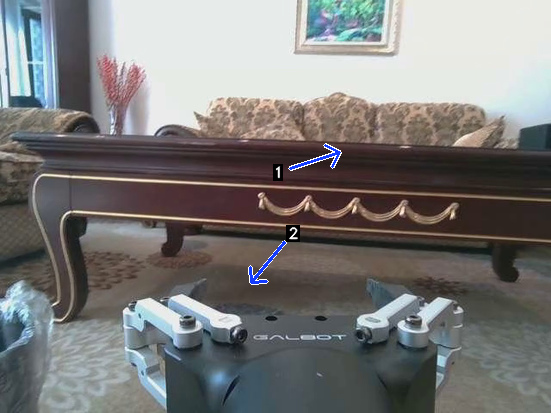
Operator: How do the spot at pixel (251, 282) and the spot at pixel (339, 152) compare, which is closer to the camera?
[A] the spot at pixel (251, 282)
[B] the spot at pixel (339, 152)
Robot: B
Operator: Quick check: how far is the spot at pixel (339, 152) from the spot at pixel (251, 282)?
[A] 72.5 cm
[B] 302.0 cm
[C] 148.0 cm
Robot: A
